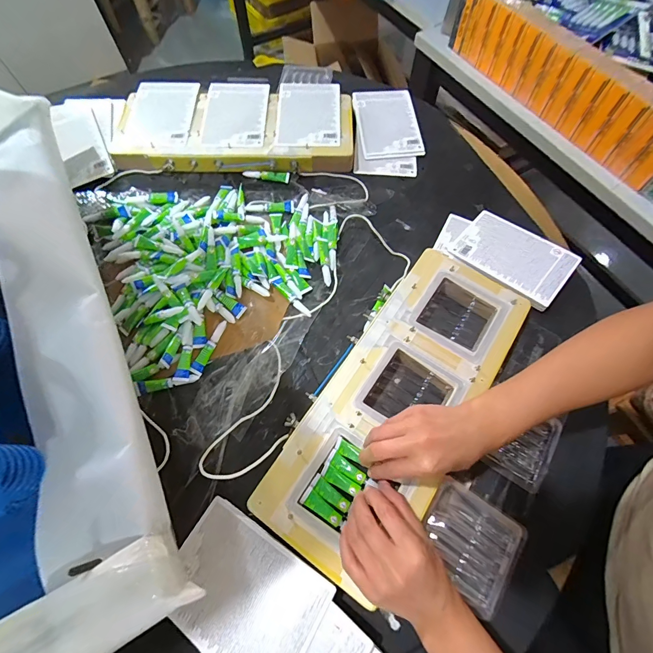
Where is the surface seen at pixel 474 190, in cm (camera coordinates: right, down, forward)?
(26.3, -24.1, 62.7)

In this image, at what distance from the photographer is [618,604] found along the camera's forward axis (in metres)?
0.37

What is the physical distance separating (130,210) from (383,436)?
0.55 meters

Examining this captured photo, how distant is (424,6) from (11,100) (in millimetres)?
874

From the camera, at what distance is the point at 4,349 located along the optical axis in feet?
1.10

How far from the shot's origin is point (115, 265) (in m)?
0.55

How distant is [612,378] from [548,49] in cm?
63.2

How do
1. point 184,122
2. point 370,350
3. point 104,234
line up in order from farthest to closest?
1. point 184,122
2. point 104,234
3. point 370,350

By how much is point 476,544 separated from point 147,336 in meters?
0.49

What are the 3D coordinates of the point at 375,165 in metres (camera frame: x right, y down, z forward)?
(0.091, -0.299, 0.656)

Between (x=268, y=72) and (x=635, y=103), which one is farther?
(x=268, y=72)

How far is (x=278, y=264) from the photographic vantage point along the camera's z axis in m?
0.54

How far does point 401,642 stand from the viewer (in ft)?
1.21

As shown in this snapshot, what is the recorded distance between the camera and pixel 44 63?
69.63 inches

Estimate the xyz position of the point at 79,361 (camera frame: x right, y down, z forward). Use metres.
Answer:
(-0.248, 0.035, 0.355)

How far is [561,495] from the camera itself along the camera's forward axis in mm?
433

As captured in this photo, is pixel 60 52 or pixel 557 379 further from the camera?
pixel 60 52

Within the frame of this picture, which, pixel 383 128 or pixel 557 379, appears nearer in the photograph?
pixel 557 379

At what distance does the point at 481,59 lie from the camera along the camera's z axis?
76.9 cm

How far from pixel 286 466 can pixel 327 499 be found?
58 millimetres

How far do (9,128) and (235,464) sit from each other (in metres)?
0.55

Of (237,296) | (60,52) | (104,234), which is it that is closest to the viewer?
(237,296)

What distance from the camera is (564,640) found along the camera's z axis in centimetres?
43.8
